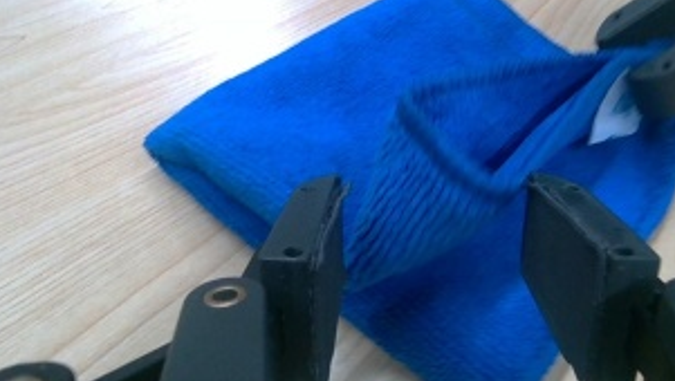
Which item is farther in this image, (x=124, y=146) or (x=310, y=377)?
(x=124, y=146)

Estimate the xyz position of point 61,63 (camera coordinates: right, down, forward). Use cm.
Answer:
(-12.1, -5.6, 22.6)

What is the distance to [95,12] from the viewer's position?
0.823 feet

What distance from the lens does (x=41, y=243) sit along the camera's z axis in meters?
0.17

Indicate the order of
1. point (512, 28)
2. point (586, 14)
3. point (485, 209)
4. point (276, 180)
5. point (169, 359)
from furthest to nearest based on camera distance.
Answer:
point (586, 14)
point (512, 28)
point (276, 180)
point (485, 209)
point (169, 359)

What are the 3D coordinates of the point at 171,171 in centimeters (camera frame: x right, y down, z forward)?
(-5.7, -0.7, 17.6)

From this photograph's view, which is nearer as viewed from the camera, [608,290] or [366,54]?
[608,290]

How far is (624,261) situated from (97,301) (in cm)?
14.5

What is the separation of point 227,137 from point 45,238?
6.8 centimetres

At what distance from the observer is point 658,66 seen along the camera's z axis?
0.14 metres

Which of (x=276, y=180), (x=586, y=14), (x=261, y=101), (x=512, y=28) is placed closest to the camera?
(x=276, y=180)

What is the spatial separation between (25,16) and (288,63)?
0.15 m

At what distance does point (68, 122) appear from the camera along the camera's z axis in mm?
202

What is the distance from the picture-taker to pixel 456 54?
19.9cm

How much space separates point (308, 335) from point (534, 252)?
0.05 meters

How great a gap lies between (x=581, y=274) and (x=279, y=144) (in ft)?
0.37

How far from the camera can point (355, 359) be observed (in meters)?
0.14

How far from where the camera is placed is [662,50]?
0.16 m

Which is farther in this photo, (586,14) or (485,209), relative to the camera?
(586,14)

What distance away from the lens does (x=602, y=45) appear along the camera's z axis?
173mm

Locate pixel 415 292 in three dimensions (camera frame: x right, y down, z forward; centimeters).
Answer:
(2.3, 3.0, 14.2)

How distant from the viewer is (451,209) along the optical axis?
111 mm

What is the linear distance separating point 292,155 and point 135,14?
0.14 metres
